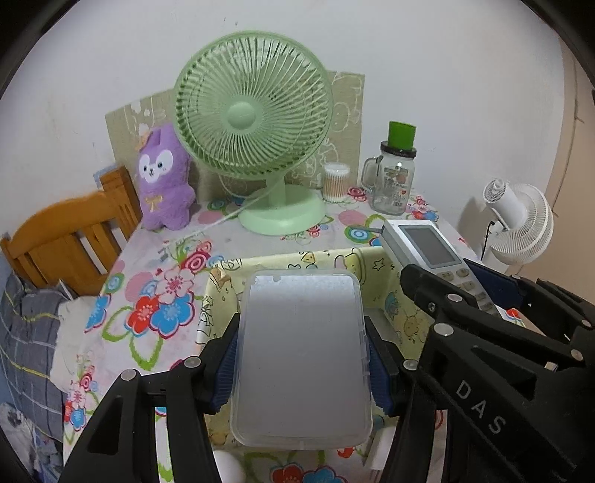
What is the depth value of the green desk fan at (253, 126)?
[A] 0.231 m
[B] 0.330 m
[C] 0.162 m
[A] 0.231 m
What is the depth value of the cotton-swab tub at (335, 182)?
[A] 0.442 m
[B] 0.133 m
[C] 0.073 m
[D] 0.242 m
[A] 0.442 m
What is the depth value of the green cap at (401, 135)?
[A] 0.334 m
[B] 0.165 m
[A] 0.334 m
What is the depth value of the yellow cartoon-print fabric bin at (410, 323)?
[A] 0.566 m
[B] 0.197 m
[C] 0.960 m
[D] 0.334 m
[B] 0.197 m
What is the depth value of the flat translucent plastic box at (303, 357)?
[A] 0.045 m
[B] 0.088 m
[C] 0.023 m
[B] 0.088 m
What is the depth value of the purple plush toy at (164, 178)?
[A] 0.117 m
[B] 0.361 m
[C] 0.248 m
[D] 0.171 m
[B] 0.361 m
